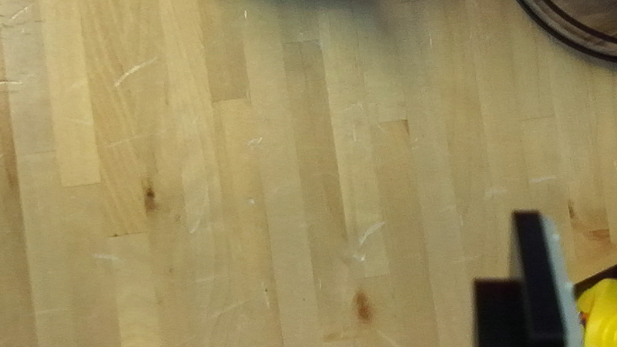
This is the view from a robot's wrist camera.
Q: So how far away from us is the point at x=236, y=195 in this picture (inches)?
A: I'd estimate 24.1 inches.
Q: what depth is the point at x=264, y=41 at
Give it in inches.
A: The depth is 24.6 inches.
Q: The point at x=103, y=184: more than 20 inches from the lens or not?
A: Yes
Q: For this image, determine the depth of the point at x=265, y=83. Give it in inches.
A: The point at x=265, y=83 sits about 24.4 inches away.
